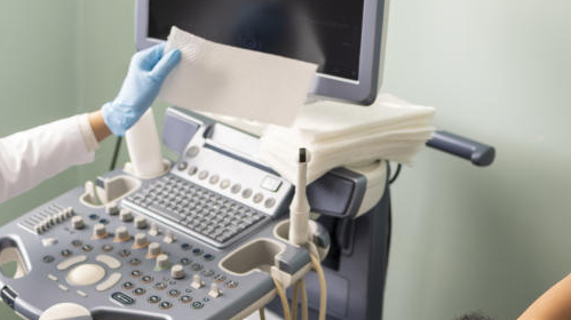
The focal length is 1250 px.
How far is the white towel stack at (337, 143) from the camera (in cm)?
189.5
